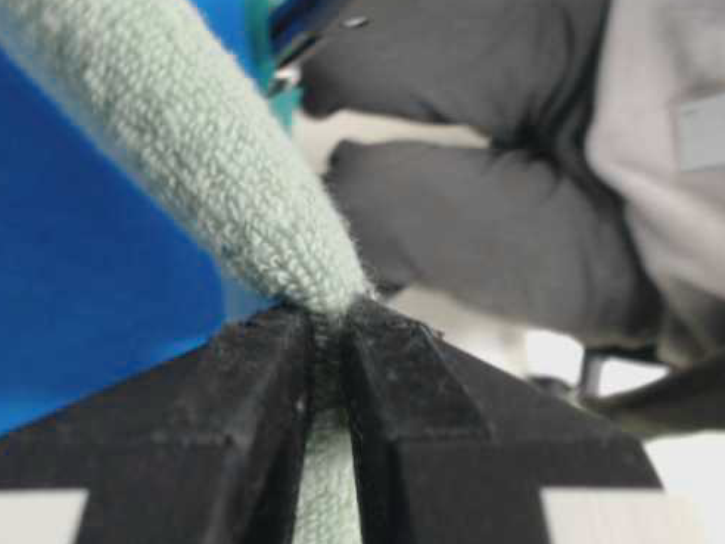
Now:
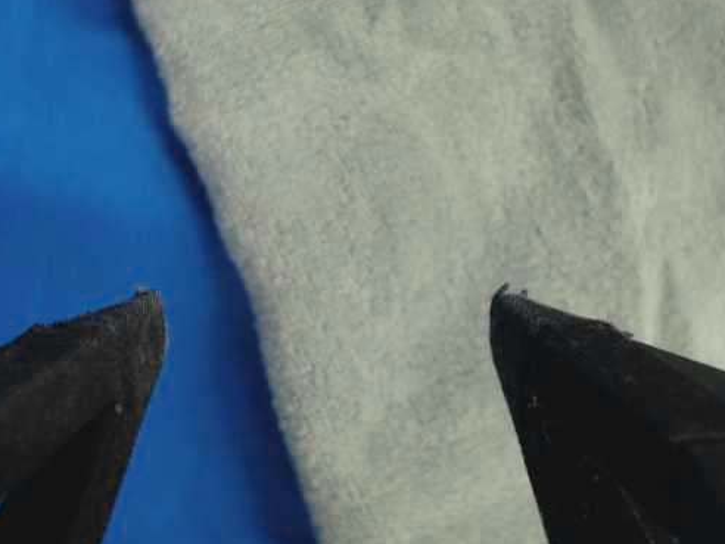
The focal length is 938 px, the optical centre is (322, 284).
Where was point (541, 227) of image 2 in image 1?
out of view
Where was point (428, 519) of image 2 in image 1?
out of view
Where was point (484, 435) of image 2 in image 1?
out of view
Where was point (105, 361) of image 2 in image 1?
on the gripper
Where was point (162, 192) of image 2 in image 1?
out of view
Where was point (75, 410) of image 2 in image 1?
on the gripper
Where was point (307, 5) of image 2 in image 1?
out of view
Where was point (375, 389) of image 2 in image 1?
out of view
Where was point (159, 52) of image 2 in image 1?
out of view
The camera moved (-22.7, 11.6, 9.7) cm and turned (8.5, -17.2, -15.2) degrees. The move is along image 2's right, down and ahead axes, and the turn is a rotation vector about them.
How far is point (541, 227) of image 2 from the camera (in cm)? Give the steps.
In image 1: out of view, so can't triangulate
Depth ≈ 27.5 cm
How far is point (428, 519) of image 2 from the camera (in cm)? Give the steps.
In image 1: out of view, so can't triangulate
Depth ≈ 25.1 cm
